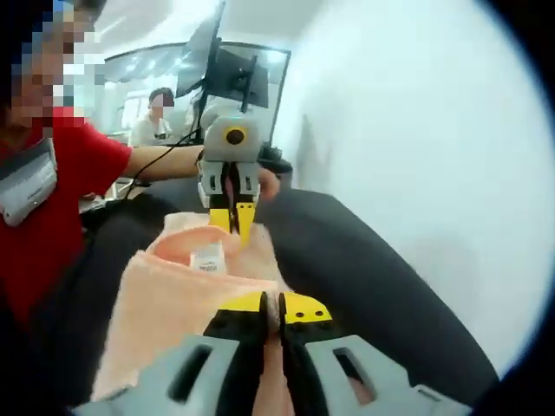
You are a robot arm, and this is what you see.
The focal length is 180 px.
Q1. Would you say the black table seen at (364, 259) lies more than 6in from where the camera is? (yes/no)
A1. yes

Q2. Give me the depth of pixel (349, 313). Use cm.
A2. Estimated at 21.0cm.

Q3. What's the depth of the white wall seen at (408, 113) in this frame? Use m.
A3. It's 0.364m away.

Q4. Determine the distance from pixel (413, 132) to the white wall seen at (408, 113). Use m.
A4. Around 0.064m.

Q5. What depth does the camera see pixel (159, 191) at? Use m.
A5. That's 0.449m.

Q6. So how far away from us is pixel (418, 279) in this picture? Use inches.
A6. 11.5in or so.

